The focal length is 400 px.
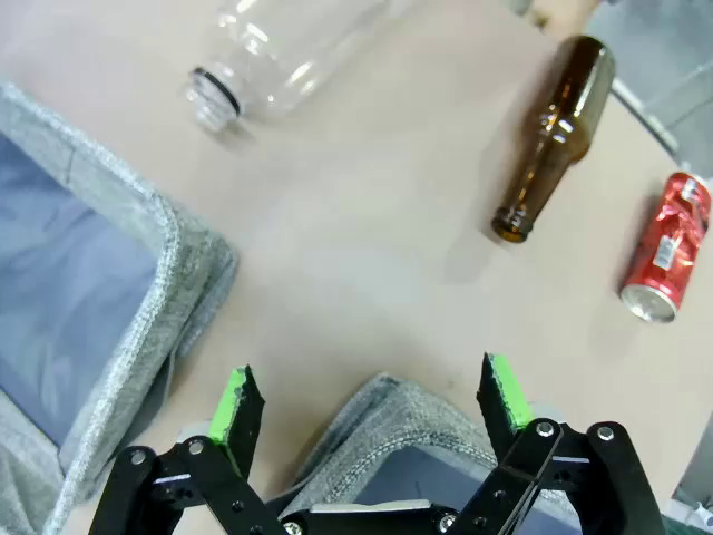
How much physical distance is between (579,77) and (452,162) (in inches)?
4.78

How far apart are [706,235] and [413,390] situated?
1.157 ft

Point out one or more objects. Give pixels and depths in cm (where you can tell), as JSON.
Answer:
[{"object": "worktop", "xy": [368, 256], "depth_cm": 26.0}, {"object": "red can", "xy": [665, 262], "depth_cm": 24.6}, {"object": "brown bottle", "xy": [554, 139], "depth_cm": 24.0}, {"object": "clear bottle", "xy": [290, 45]}]

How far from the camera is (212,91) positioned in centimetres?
24.1

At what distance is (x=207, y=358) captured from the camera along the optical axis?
23.9 centimetres

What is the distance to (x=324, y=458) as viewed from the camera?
238mm

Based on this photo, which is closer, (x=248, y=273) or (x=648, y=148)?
(x=248, y=273)

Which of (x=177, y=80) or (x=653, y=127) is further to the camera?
(x=653, y=127)

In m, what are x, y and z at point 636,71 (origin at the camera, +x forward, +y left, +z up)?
(1.283, -1.192, 0.867)

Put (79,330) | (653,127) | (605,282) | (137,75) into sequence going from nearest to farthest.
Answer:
(79,330)
(137,75)
(605,282)
(653,127)

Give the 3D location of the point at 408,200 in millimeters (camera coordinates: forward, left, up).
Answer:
(266, -34, 50)

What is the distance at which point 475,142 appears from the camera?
0.906 feet

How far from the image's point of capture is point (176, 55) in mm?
254

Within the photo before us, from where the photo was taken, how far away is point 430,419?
16.4 centimetres

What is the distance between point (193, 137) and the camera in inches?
9.91

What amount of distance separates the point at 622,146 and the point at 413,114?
0.199 meters

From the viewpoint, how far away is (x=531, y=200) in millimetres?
240

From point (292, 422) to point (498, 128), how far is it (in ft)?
0.833
